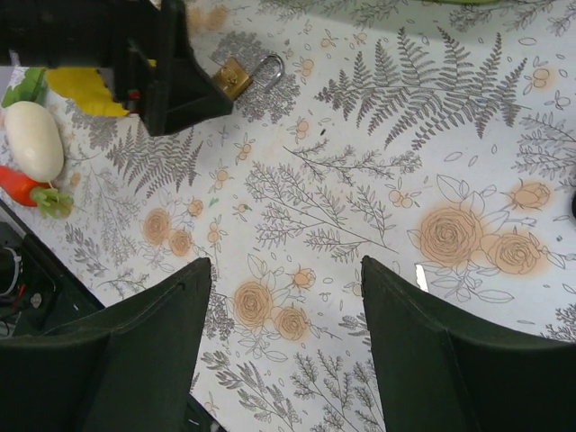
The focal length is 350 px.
Looking through the camera, the padlock @ x=236, y=76 is about 0.35 m away.
The spot at pixel x=554, y=315 is at a depth of 0.21 m.
Looking through the camera, the carrot @ x=27, y=184 is about 0.45 m away.
In this image, the depth of the white vegetable @ x=34, y=140 is roughly 0.45 m.
